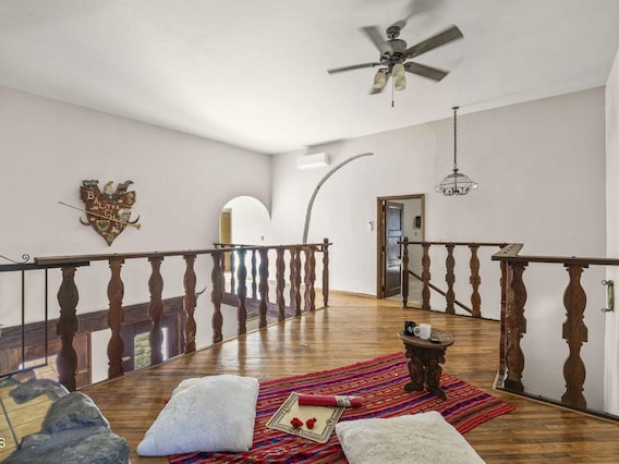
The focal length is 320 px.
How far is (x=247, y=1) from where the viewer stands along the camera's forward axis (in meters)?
2.42

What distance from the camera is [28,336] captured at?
4013mm

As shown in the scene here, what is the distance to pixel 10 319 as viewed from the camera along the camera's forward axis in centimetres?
388

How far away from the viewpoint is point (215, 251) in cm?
302

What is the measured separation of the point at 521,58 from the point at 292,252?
3287 millimetres

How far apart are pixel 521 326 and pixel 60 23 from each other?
4.35 meters

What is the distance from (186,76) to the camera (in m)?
3.61

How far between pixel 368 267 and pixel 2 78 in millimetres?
5744

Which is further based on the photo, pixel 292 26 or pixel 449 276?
pixel 449 276

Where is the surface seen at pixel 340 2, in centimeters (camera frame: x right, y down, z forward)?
(24, -176, 245)

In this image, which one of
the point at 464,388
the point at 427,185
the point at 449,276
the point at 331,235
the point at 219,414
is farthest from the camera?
the point at 331,235

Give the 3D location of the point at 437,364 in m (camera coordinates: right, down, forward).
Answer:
(0.87, 0.90, 2.17)

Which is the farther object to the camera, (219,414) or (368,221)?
(368,221)

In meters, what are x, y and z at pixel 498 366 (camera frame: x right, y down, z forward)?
(1.57, 1.12, 2.65)

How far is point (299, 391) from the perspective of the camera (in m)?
2.22

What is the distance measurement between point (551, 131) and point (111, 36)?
5.17 meters

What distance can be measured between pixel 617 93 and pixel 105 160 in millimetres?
6372

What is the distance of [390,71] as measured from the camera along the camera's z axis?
287 centimetres

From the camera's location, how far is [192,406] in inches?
68.3

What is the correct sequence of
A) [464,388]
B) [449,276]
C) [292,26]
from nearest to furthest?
1. [464,388]
2. [292,26]
3. [449,276]

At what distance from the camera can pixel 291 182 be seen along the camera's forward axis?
715 cm

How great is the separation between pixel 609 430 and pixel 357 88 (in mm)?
3757

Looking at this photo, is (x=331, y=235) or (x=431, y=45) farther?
(x=331, y=235)
